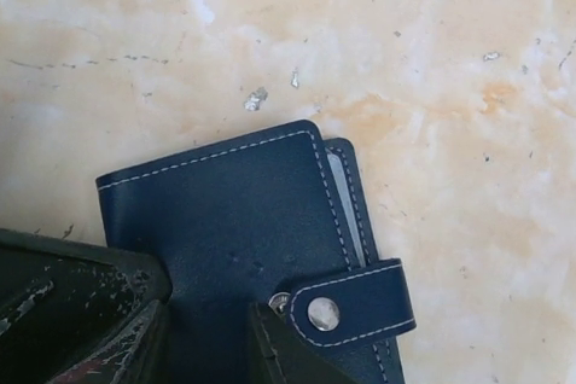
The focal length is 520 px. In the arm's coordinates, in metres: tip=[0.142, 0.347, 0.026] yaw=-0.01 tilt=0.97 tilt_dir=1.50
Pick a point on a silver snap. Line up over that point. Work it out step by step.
Silver snap: pixel (323, 309)
Going straight down, the gripper lands at: (207, 311)
Gap right in the image ≈ 0.034 m
Gap up in the image ≈ 0.001 m
Image right, in the arm's axes = (cos(yaw), sin(yaw)) = (cos(-0.01), sin(-0.01)) = (1.000, -0.010)
Image up, in the arm's axes = (-sin(yaw), cos(yaw)) = (0.010, 1.000)
Move = gap right × image right + gap up × image up = 0.034 × (1.000, -0.010) + 0.001 × (0.010, 1.000) = (0.034, 0.001) m
Target = tip + move = (0.142, 0.347) + (0.034, 0.001) = (0.176, 0.348) m
Distance to move = √(0.034² + 0.001²) = 0.034 m
Already lined up (within 0.02 m)? 0.034 ≥ 0.02, so no
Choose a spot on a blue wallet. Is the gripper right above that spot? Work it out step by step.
Blue wallet: pixel (245, 209)
Going straight down, the gripper lands at: (207, 311)
Gap right in the image ≈ 0.011 m
Gap up in the image ≈ 0.030 m
Image right, in the arm's axes = (cos(yaw), sin(yaw)) = (cos(-0.01), sin(-0.01)) = (1.000, -0.010)
Image up, in the arm's axes = (-sin(yaw), cos(yaw)) = (0.010, 1.000)
Move = gap right × image right + gap up × image up = 0.011 × (1.000, -0.010) + 0.030 × (0.010, 1.000) = (0.011, 0.030) m
Target = tip + move = (0.142, 0.347) + (0.011, 0.030) = (0.153, 0.377) m
Distance to move = √(0.011² + 0.030²) = 0.032 m
Lined up (within 0.02 m)? 0.032 ≥ 0.02, so no
